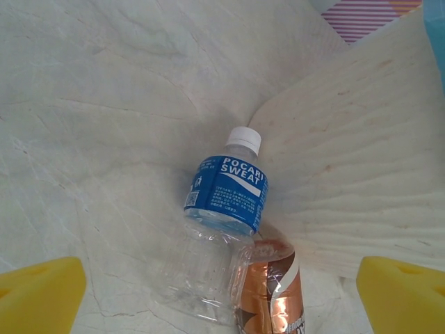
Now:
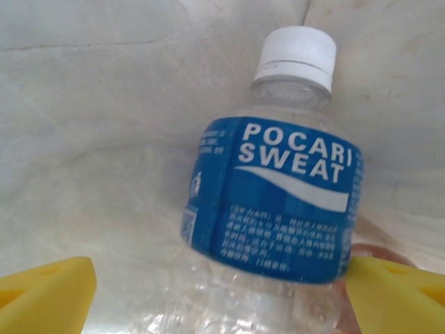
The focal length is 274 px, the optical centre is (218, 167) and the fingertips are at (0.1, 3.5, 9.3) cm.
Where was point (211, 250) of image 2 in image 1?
[205, 204]
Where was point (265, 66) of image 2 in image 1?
[231, 140]
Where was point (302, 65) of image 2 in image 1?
[247, 142]
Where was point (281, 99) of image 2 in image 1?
[238, 153]
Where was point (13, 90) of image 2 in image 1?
[116, 125]
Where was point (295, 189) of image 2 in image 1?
[241, 183]
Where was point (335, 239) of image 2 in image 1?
[254, 206]
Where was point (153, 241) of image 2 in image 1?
[162, 216]
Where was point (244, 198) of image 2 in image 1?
[221, 184]
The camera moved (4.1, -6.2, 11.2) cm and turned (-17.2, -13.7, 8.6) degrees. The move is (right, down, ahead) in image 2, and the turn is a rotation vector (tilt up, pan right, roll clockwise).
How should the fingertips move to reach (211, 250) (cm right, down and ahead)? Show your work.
In image 1: (205, 204)
Lens distortion: small
With the camera's turn undone = (205, 204) rotated by (17.2, 13.7, -8.6) degrees = (271, 117)
Disparity in y = 117 − 250 = -133 px
Pixels from centre = 117 − 167 = -50 px
Depth = (focal length × move down − pixels from centre × move ahead) ÷ disparity = (274 × (-6.2) − (-50) × 11.2) ÷ (-133) = (-1698.8 − (-560)) ÷ (-133) = -1138.8 ÷ (-133) = 8.6 cm
Right of the camera = (x − centre x) × depth ÷ focal length = (211 − 218) × 8.6 ÷ 274 = -0.2 cm
Down from the camera = (y − centre y) × depth ÷ focal length = (250 − 167) × 8.6 ÷ 274 = 2.6 cm
From the fingertips = (right, down, depth) − fingertips = (-0.2, 2.6, 8.6) − (0.1, 3.5, 9.3) = (-0.3, -0.9, -0.7) cm
Between the fingers? maybe
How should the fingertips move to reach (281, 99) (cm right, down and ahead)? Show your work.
In image 1: (238, 153)
Lens distortion: small
With the camera's turn undone = (238, 153) rotated by (17.2, 13.7, -8.6) degrees = (301, 55)
Disparity in y = 55 − 99 = -44 px
Pixels from centre = 55 − 167 = -112 px
Depth = (focal length × move down − pixels from centre × move ahead) ÷ disparity = (274 × (-6.2) − (-112) × 11.2) ÷ (-44) = (-1698.8 − (-1254.4)) ÷ (-44) = -444.4 ÷ (-44) = 10.1 cm
Right of the camera = (x − centre x) × depth ÷ focal length = (281 − 218) × 10.1 ÷ 274 = 2.3 cm
Down from the camera = (y − centre y) × depth ÷ focal length = (99 − 167) × 10.1 ÷ 274 = -2.5 cm
From the fingertips = (right, down, depth) − fingertips = (2.3, -2.5, 10.1) − (0.1, 3.5, 9.3) = (2.2, -6.0, 0.8) cm
Between the fingers? no
